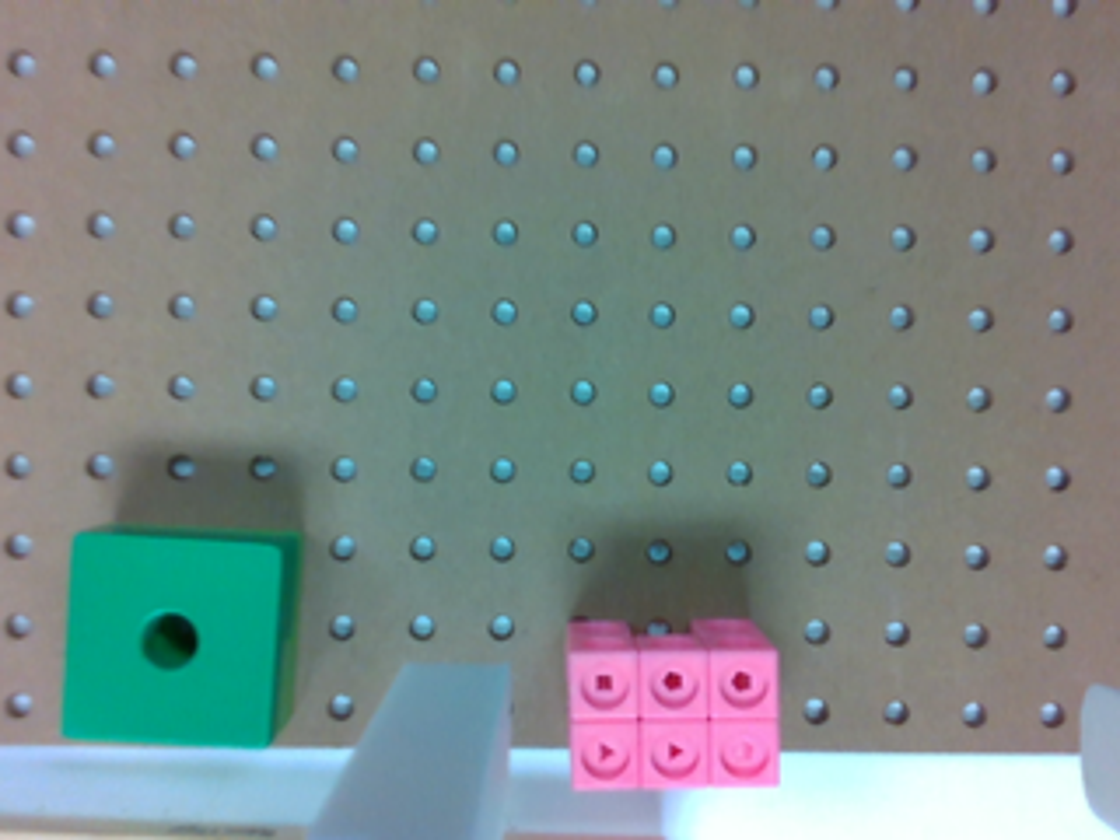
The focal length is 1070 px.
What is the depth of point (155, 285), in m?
0.339
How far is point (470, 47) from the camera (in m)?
0.339
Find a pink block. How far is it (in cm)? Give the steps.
Pixel: (603, 747)
Edges: (572, 756), (638, 756)
Span in pixels = 638 − 572 = 66 px
Real span ≈ 1.9 cm
Depth = focal length × real span / span in pixels = 1070 × 1.9 / 66 = 30.8 cm
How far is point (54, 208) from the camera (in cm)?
33.9
